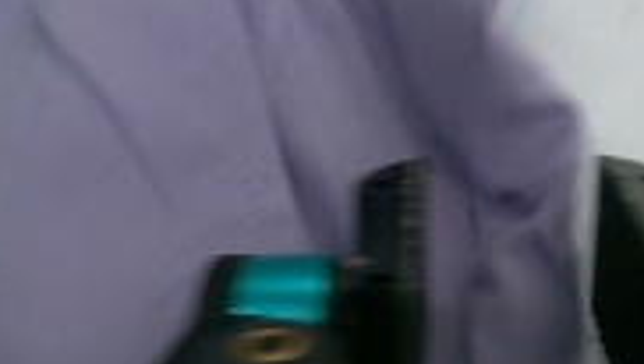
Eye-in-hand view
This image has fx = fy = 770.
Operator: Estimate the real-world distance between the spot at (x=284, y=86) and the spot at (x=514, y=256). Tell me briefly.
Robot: My estimate is 2.1 inches.
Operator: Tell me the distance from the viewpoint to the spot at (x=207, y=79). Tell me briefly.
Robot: About 5.6 inches from the camera.
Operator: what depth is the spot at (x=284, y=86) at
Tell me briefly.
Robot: 5.5 inches, roughly.
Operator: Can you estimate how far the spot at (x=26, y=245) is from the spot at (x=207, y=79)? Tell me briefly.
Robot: About 1.6 inches apart.
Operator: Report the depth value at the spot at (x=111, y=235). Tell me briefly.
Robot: It's about 5.0 inches away.
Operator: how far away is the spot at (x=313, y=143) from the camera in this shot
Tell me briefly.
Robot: The depth is 5.1 inches.
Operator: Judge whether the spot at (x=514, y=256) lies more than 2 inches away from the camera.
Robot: Yes
